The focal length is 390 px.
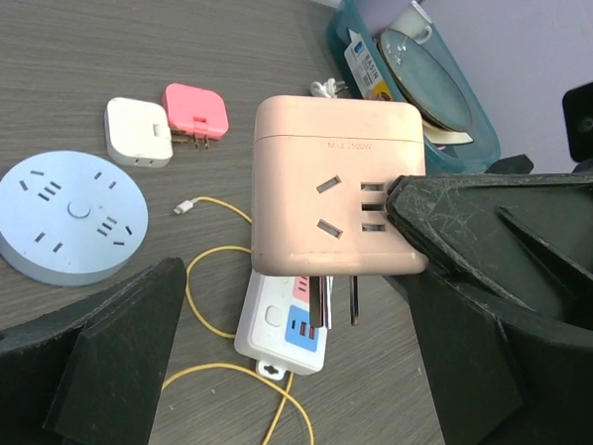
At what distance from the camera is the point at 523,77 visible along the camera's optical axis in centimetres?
67.9

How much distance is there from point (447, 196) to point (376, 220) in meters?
0.022

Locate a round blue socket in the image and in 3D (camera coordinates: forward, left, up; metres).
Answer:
(65,216), at (0.279, 0.164, 0.004)

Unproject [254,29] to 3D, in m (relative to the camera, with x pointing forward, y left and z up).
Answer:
(0.553, 0.060, 0.275)

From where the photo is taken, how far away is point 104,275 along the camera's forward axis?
29.1 cm

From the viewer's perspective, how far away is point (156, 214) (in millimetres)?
351

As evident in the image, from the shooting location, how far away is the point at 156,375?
12.1cm

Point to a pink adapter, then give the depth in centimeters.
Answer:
(196, 110), 40.8 centimeters

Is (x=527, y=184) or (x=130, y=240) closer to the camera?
(x=527, y=184)

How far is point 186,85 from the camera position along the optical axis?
0.437m

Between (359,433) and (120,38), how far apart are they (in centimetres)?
47.1

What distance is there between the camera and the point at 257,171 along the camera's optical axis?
0.120 metres

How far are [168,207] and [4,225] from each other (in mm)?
129

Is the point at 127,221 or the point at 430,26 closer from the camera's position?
the point at 127,221

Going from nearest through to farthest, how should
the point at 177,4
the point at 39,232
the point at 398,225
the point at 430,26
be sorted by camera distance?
the point at 398,225
the point at 39,232
the point at 177,4
the point at 430,26

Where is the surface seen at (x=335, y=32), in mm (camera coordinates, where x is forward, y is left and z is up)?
(626, -64, 308)

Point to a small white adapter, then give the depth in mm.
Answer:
(137, 132), 357 mm

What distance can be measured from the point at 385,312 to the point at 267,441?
0.664ft

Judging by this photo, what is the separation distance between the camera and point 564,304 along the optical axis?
4.74 inches

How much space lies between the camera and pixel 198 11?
1.654 feet

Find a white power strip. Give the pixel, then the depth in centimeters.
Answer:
(284, 335), 32.8 centimeters
